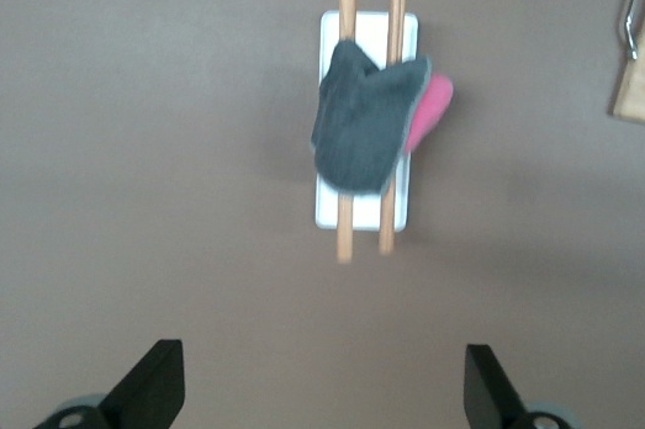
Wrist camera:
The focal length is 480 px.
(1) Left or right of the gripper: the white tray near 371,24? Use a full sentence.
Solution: Aligning the TCP with the white tray near 371,24 requires a shift to the right.
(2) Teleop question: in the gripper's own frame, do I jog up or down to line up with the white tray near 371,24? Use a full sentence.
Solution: For pointing at the white tray near 371,24, the required vertical shift in the gripper's frame is up.
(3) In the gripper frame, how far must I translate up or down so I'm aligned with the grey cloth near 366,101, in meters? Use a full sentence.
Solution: The up/down offset of the grey cloth near 366,101 from the tool axis, in the gripper's own frame, is 0.12m up.
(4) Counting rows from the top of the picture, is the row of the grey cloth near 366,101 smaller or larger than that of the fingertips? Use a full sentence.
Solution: The row number is smaller for the grey cloth near 366,101.
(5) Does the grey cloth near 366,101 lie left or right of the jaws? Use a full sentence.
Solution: The grey cloth near 366,101 lies to the gripper's right.
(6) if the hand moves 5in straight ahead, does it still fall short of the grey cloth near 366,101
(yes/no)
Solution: yes
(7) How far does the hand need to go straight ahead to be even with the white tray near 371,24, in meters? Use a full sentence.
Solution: Along the gripper's pointing direction, the white tray near 371,24 lies ahead of the fingertips by 0.37m.
